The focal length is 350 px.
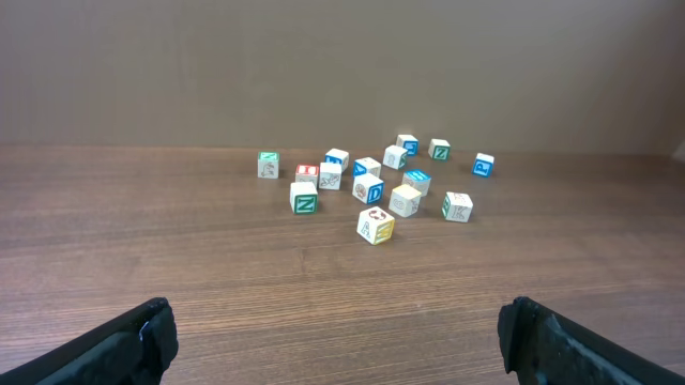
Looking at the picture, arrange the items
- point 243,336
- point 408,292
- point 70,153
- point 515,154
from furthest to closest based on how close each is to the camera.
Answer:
point 515,154 → point 70,153 → point 408,292 → point 243,336

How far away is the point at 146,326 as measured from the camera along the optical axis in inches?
3.21

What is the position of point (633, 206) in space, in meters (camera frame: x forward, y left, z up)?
(0.582, -0.493, -0.023)

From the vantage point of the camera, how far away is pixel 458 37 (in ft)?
1.950

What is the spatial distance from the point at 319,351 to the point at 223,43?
1.490ft

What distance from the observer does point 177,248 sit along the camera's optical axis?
14.30 inches

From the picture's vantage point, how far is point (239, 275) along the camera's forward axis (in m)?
0.340

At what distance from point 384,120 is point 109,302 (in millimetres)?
500

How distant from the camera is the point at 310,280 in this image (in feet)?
1.133

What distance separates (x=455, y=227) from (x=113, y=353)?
436 mm

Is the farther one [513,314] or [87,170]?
[87,170]

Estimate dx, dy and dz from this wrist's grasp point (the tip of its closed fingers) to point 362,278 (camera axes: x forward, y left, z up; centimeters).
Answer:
(26.1, -2.1, -5.4)

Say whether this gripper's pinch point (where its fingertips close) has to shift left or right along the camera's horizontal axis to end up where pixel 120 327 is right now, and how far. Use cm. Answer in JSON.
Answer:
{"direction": "left", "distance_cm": 4.7}

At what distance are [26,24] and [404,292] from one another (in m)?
0.586

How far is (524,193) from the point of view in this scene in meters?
0.576

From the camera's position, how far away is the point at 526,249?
43.5cm

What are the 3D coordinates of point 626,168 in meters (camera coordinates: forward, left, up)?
(0.743, -0.615, 0.054)

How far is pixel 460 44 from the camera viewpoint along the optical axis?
600 mm

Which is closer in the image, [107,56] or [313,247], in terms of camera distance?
[313,247]

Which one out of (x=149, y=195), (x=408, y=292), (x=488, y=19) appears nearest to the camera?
(x=408, y=292)

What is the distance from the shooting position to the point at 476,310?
0.335 metres

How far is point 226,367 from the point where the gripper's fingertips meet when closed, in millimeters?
207

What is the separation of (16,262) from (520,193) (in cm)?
65.5

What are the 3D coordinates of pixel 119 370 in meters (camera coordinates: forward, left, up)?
(0.074, 0.048, -0.038)

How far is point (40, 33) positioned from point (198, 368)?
19.73 inches

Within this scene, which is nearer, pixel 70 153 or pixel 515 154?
pixel 70 153

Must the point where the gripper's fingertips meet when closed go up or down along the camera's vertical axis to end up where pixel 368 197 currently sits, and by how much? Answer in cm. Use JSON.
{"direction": "up", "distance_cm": 2.9}
